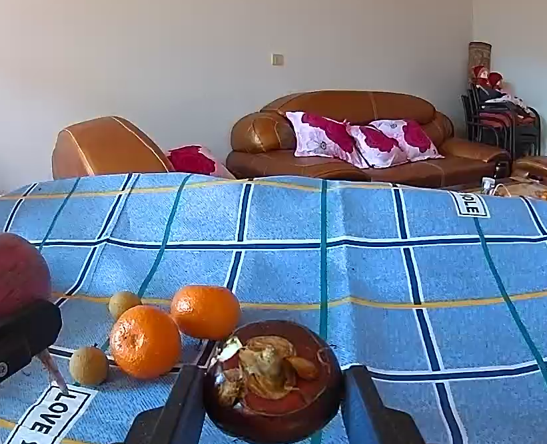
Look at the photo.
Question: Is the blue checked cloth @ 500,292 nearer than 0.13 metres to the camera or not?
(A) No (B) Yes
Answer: (A) No

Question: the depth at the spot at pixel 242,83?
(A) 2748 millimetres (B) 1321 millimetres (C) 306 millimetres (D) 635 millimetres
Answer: (A) 2748 millimetres

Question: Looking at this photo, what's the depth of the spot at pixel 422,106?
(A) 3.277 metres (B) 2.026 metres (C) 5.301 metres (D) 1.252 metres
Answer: (A) 3.277 metres

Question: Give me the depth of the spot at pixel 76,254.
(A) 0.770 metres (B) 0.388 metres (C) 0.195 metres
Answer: (B) 0.388 metres

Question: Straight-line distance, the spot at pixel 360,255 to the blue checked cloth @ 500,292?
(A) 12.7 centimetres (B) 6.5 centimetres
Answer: (A) 12.7 centimetres

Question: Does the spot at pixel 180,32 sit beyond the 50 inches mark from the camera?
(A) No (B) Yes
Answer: (B) Yes

